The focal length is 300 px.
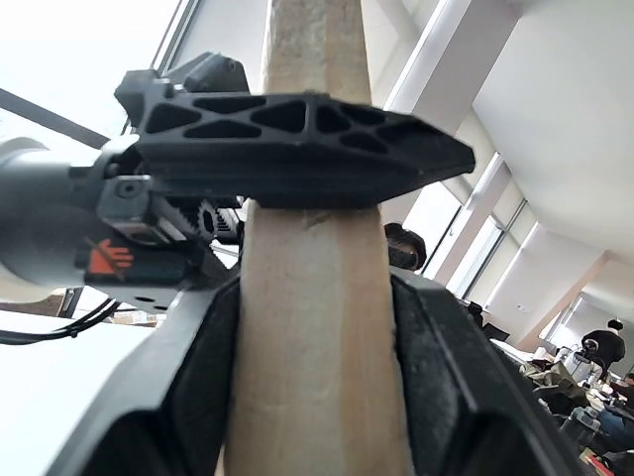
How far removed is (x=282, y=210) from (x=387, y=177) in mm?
30

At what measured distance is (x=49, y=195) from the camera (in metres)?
0.137

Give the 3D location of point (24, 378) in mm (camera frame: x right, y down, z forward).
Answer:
(-369, 154, 372)

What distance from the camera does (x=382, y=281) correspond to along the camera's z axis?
0.080 meters

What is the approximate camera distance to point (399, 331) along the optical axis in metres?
0.078

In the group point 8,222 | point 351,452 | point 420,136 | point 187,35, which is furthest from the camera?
point 187,35

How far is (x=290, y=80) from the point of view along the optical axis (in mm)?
95

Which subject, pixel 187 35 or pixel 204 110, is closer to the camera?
pixel 204 110

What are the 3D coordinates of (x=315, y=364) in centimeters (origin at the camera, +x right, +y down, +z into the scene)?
(0.0, 2.6, 7.3)

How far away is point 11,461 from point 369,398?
0.405 metres

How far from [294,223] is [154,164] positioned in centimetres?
4.0

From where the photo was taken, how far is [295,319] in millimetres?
75

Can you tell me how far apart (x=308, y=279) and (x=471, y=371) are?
41 millimetres

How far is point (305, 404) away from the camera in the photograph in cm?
7.1

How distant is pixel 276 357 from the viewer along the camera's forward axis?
2.91 inches

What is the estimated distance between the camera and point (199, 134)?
82 millimetres

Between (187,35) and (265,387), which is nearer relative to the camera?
(265,387)

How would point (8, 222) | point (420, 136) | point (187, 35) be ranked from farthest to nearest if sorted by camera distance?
point (187, 35)
point (8, 222)
point (420, 136)

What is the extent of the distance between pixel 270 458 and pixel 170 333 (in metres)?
0.037

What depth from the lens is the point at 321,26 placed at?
0.336 feet

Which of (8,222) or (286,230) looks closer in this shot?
(286,230)

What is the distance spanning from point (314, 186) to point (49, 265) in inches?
5.82

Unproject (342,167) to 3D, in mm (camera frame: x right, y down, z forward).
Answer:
(6, -22, 75)
